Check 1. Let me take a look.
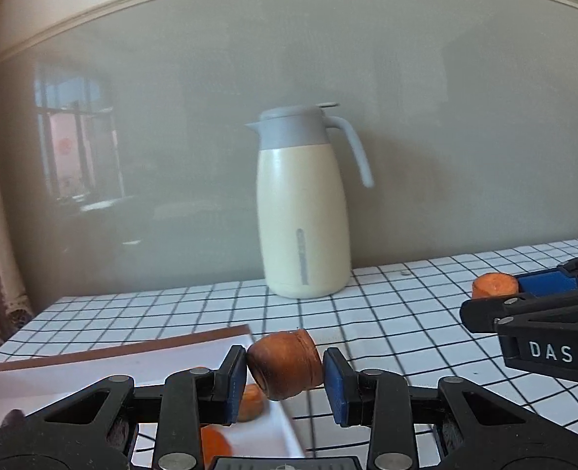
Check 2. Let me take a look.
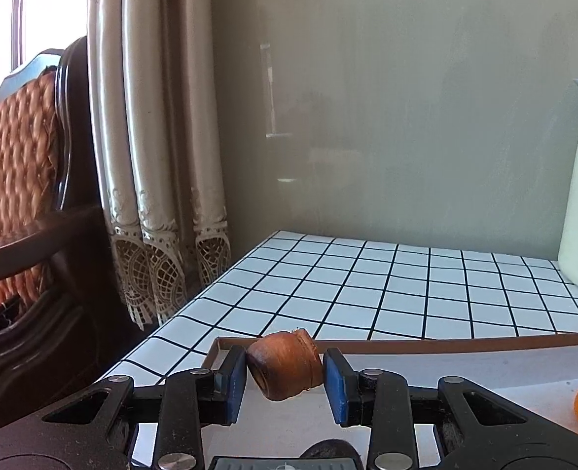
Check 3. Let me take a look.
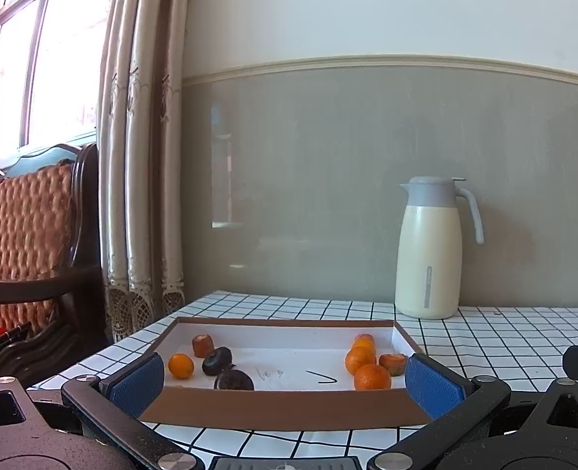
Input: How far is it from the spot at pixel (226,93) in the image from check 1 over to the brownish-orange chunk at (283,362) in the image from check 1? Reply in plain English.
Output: Best guess: 559 millimetres.
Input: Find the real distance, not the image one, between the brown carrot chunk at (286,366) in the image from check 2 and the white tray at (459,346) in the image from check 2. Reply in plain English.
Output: 147 millimetres
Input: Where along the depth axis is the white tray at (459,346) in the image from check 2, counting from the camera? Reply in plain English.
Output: It's about 221 millimetres away.
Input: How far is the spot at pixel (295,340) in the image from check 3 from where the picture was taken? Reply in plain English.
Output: It's roughly 530 millimetres from the lens.
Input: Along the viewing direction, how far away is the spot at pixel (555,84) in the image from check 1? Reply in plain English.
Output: Close to 585 millimetres.
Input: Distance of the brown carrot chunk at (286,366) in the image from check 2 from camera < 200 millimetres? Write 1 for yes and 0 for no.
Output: 1
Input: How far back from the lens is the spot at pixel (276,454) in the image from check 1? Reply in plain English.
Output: The camera is 242 millimetres from the spot at pixel (276,454) in the image from check 1.
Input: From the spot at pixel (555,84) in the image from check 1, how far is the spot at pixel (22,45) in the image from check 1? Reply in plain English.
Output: roughly 1129 millimetres
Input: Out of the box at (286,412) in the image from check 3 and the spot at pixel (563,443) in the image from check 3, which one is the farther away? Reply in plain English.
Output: Probably the box at (286,412) in the image from check 3.
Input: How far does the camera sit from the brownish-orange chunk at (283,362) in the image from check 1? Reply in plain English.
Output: That's 135 millimetres.
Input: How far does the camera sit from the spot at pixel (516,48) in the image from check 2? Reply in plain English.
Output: 402 millimetres from the camera.
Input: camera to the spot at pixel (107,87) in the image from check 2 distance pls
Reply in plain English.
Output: Looks like 475 millimetres.
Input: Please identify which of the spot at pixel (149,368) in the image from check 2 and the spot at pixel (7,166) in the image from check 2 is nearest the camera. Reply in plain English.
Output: It looks like the spot at pixel (149,368) in the image from check 2 is nearer.
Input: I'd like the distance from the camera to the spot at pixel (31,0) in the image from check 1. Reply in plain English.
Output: The camera is 545 millimetres from the spot at pixel (31,0) in the image from check 1.
